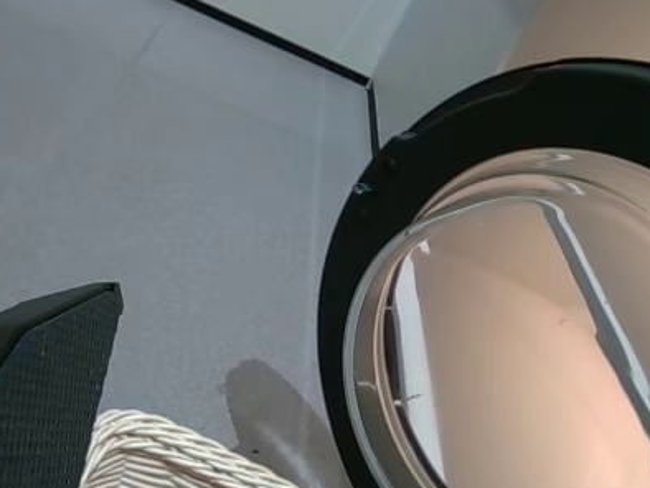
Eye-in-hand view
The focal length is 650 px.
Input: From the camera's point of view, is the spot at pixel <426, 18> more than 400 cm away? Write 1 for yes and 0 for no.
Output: 0
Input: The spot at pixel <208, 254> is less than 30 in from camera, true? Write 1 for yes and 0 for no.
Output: 0
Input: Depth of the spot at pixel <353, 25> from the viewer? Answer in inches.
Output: Around 64.2 in
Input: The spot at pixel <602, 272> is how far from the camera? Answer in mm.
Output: Around 382 mm
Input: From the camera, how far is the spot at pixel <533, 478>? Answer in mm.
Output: Around 395 mm
